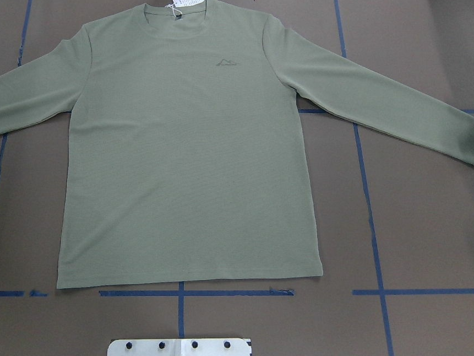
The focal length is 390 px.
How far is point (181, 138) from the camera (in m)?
0.869
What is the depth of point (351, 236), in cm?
79.7
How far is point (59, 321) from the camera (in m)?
0.736
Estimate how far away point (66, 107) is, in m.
0.885
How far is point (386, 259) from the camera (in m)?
0.788
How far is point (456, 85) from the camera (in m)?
0.932
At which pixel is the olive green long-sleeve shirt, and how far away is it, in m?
(185, 161), 0.850 m
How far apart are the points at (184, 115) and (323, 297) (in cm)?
48.4
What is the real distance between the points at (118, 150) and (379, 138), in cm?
59.2
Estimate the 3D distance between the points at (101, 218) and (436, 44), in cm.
92.4
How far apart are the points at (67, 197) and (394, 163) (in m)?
0.721
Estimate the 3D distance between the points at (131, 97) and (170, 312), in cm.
48.0
